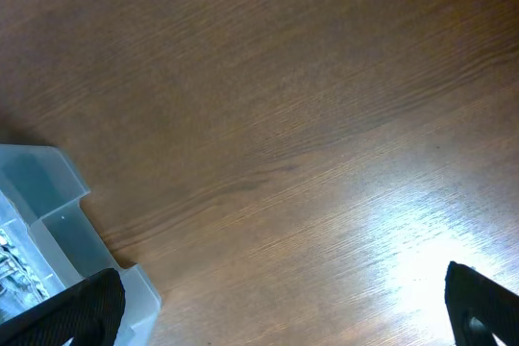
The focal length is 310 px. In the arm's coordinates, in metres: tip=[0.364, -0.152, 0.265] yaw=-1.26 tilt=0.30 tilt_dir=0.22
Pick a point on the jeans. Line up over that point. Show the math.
Jeans: at (6, 289)
Spot straight below the gripper: (265, 170)
Gap right in the picture ~ -0.236 m
Gap up in the picture ~ -0.097 m
Picture right, in the arm's axes = (cos(yaw), sin(yaw)) = (cos(-1.26), sin(-1.26)) = (0.306, -0.952)
Picture up, in the arm's axes = (-sin(yaw), cos(yaw)) = (0.952, 0.306)
Move = gap right * picture right + gap up * picture up = -0.236 * (0.306, -0.952) + (-0.097) * (0.952, 0.306) = (-0.165, 0.195) m
Goal = tip + move = (0.364, -0.152) + (-0.165, 0.195) = (0.199, 0.043) m
Distance to move = sqrt((-0.165)**2 + 0.195**2) = 0.255 m
Already lined up (within 0.02 m)? 0.255 >= 0.02, so no
